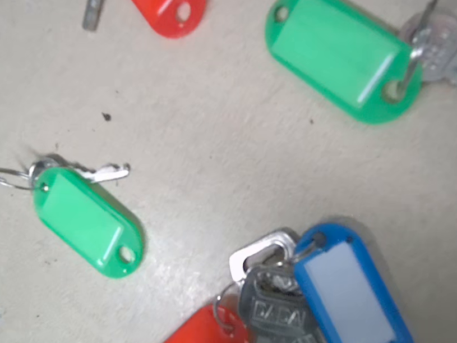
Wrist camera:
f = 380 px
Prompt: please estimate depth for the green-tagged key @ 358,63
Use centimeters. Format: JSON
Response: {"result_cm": 10.6}

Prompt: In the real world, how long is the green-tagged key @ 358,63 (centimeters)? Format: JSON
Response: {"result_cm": 4.8}

